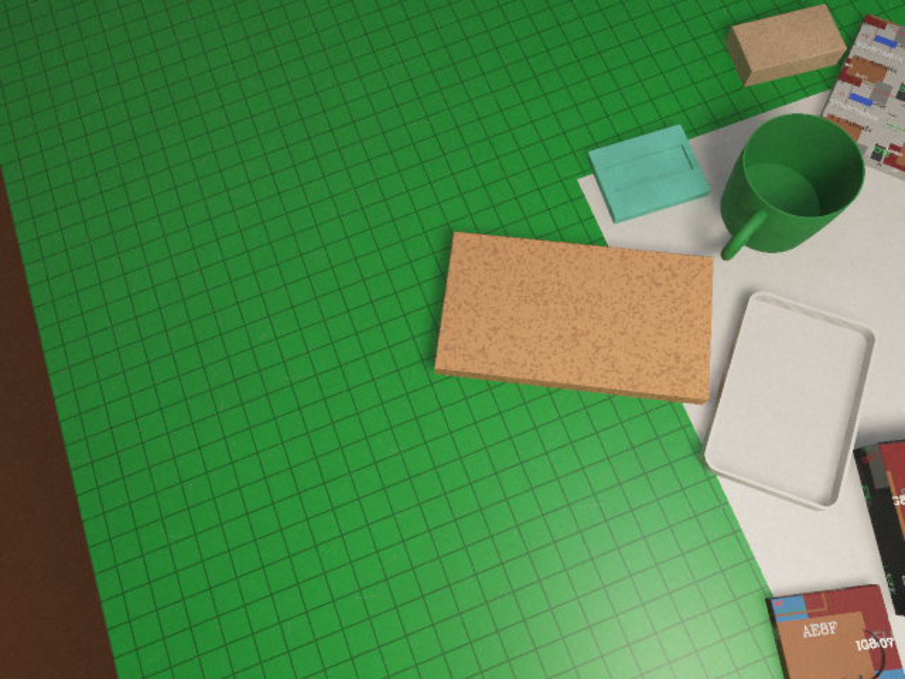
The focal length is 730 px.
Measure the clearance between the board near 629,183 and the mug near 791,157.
10 mm
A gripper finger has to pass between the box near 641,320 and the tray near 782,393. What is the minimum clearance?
9 mm
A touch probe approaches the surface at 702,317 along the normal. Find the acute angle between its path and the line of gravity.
0°
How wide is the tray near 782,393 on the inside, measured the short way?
95 mm
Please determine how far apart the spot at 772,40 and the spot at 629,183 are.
180 mm
